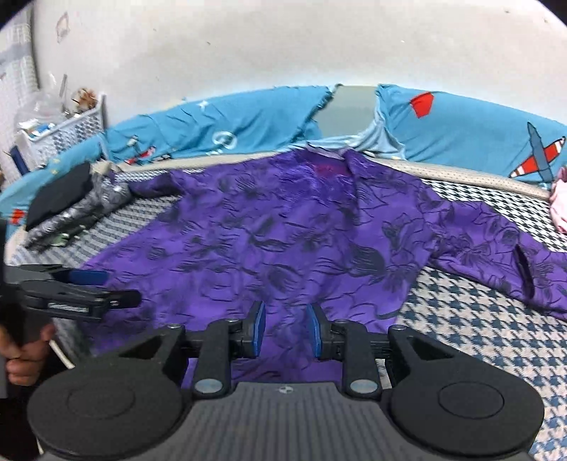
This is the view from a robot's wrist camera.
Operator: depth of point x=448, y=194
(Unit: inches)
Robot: 15.5 in
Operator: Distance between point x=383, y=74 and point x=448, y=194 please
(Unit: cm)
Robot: 32.5 cm
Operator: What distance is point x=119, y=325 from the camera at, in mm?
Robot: 257 mm
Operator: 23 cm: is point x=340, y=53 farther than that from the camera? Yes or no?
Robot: Yes
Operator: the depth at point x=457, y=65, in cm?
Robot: 39.5 cm
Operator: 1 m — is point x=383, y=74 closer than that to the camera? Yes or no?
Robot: Yes
